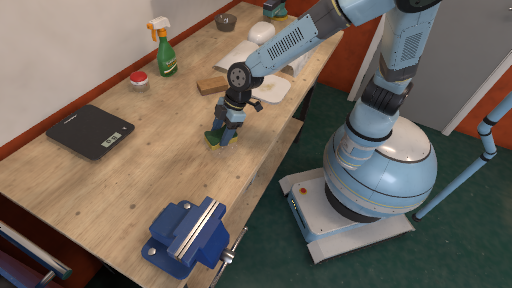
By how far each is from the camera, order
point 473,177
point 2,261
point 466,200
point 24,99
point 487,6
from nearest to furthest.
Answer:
point 2,261 → point 24,99 → point 487,6 → point 466,200 → point 473,177

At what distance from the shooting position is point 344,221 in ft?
4.927

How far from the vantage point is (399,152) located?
115.2 cm

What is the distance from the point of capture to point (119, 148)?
33.26 inches

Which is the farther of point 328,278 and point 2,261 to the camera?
point 328,278

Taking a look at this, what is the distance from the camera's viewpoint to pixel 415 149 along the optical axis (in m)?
1.163

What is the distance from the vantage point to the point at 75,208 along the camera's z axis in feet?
2.312

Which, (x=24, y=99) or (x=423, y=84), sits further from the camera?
(x=423, y=84)

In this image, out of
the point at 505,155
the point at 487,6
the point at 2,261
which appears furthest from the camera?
the point at 505,155

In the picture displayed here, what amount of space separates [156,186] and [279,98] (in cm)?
55.5

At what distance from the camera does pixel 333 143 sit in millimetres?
1348

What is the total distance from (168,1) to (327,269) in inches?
61.41

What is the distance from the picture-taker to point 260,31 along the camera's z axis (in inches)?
51.64

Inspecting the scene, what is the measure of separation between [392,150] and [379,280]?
81.9cm

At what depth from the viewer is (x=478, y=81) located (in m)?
1.985

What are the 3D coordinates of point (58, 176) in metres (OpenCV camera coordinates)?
(-0.555, 0.091, 0.763)

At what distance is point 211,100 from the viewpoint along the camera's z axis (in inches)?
40.55

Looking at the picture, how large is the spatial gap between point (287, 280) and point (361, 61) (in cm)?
188.3

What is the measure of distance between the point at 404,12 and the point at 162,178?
2.370ft

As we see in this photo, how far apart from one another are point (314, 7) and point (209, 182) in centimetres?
52.5

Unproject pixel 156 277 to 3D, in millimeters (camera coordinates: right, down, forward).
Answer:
(-225, 301, 613)

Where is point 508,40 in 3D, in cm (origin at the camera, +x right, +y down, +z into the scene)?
(163.5, -67.0, 175.7)

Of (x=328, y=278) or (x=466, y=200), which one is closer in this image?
(x=328, y=278)
